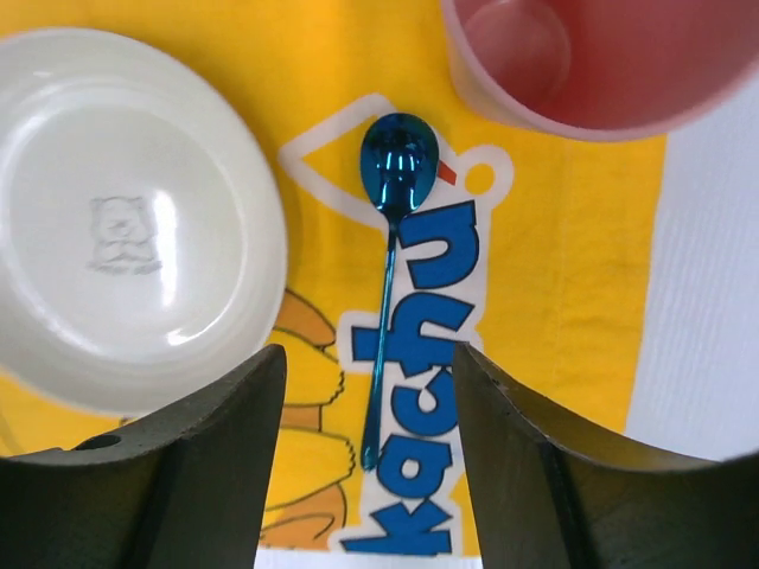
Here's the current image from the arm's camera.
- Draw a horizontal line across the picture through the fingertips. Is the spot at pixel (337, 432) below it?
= yes
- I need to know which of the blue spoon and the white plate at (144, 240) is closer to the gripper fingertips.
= blue spoon
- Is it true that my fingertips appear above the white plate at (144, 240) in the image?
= no
